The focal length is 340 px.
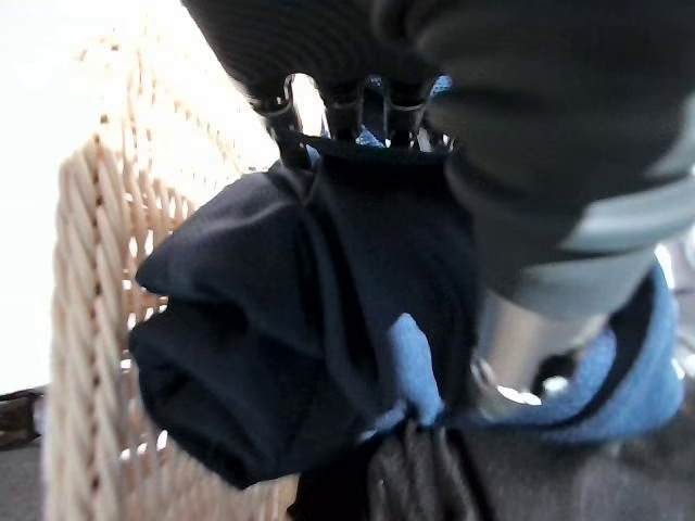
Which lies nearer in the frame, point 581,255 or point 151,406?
point 581,255

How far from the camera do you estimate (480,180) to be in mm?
64

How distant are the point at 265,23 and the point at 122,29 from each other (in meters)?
0.109

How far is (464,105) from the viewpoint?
5.5cm

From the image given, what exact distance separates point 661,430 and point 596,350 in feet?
0.283

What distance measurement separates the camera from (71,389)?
9.8cm

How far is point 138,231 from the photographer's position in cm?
12.8

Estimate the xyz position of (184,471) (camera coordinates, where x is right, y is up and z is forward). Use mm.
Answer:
(-67, -75, 134)

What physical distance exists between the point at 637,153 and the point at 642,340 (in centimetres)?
6.1

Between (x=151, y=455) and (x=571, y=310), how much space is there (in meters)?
0.138

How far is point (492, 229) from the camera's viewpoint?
6.9 cm

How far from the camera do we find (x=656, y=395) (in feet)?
0.310

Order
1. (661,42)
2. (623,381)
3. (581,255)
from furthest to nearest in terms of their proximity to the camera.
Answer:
1. (623,381)
2. (581,255)
3. (661,42)

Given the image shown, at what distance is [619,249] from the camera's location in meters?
0.061

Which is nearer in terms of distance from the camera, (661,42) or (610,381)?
(661,42)

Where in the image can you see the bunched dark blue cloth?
(272, 337)

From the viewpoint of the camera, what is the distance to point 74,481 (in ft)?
0.314

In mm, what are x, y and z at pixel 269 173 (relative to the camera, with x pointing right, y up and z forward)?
(-31, 39, 125)
